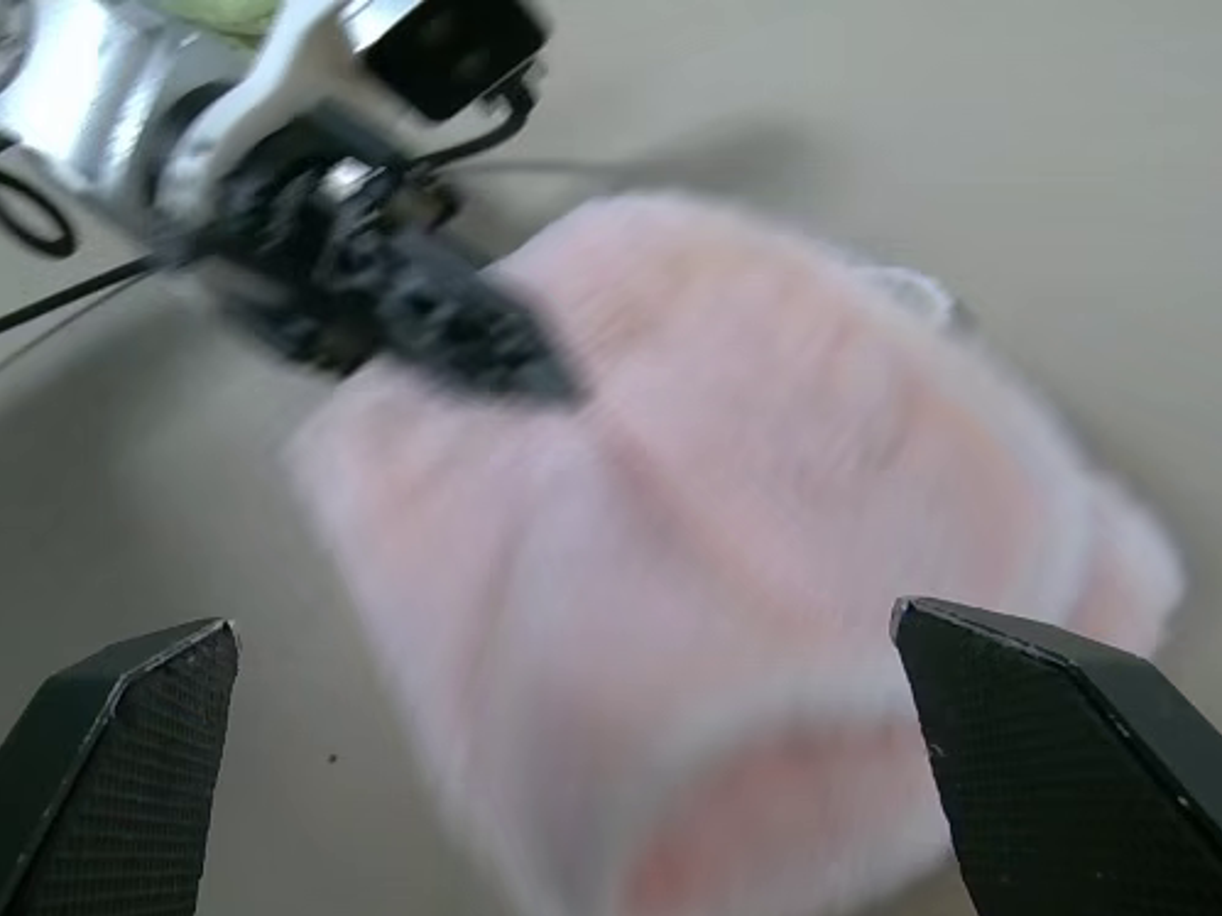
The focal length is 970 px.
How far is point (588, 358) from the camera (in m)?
0.21
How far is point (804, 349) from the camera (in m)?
0.19
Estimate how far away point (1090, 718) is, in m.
0.07
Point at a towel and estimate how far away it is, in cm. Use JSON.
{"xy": [787, 564], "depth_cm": 16.5}
